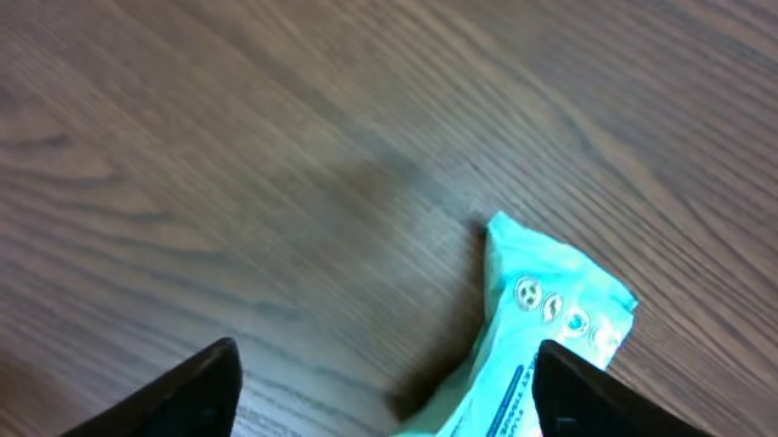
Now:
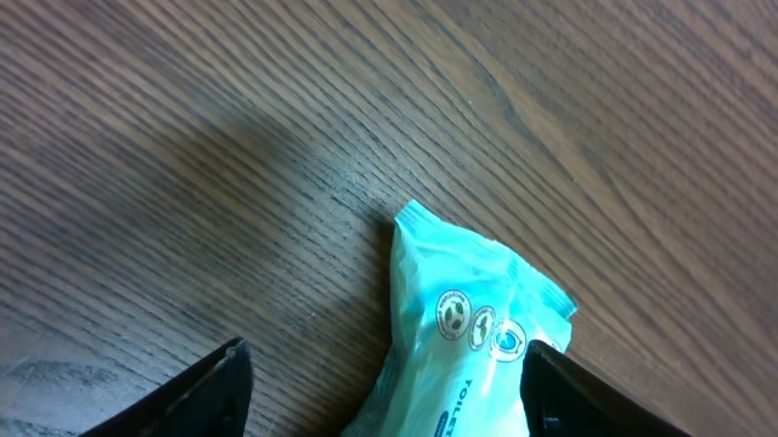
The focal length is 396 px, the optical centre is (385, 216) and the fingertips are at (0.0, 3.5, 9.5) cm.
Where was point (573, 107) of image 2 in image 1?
[647, 140]
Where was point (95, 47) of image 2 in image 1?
[305, 117]
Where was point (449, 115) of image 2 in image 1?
[534, 150]
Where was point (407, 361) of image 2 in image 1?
[493, 324]
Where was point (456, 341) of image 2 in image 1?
[529, 313]
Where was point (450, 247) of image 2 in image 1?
[529, 247]
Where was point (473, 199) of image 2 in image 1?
[553, 214]
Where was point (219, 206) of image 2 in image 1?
[370, 214]
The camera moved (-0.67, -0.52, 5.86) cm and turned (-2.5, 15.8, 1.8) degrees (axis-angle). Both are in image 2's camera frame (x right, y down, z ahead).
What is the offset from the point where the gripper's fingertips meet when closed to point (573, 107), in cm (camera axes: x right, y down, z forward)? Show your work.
In image 1: (647, 140)
Lens distortion: small
Without the rotation = (647, 140) rotated by (2.5, -15.8, -1.8) degrees = (510, 127)
Shift in x = 510 - 573 = -63 px
Pixels from centre = 510 - 385 = 125 px
Depth = (focal length * move right - pixels from centre * move ahead) / shift = (396 * (-0.67) - 125 * 5.86) / (-63) = (-265.32 - 732.5) / (-63) = -997.82 / (-63) = 15.8 cm
Right of the camera = (x - centre x) * depth / focal length = (573 - 385) * 15.8 / 396 = 7.5 cm
Down from the camera = (y - centre y) * depth / focal length = (107 - 216) * 15.8 / 396 = -4.3 cm
Offset = (right, down, depth) - fingertips = (7.5, -4.3, 15.8) - (0.0, 3.5, 9.5) = (7.5, -7.8, 6.3) cm
If I closed now, would that point be between the fingertips? no
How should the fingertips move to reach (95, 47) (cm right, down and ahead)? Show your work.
In image 1: (305, 117)
Lens distortion: small
Without the rotation = (305, 117) rotated by (2.5, -15.8, -1.8) degrees = (175, 92)
Shift in x = 175 - 95 = 80 px
Pixels from centre = 175 - 385 = -210 px
Depth = (focal length * move right - pixels from centre * move ahead) / shift = (396 * (-0.67) - (-210) * 5.86) / 80 = (-265.32 - (-1230.6)) / 80 = 965.28 / 80 = 12.1 cm
Right of the camera = (x - centre x) * depth / focal length = (95 - 385) * 12.1 / 396 = -8.9 cm
Down from the camera = (y - centre y) * depth / focal length = (47 - 216) * 12.1 / 396 = -5.2 cm
Offset = (right, down, depth) - fingertips = (-8.9, -5.2, 12.1) - (0.0, 3.5, 9.5) = (-8.9, -8.7, 2.6) cm
If I closed now, would that point be between the fingertips? no
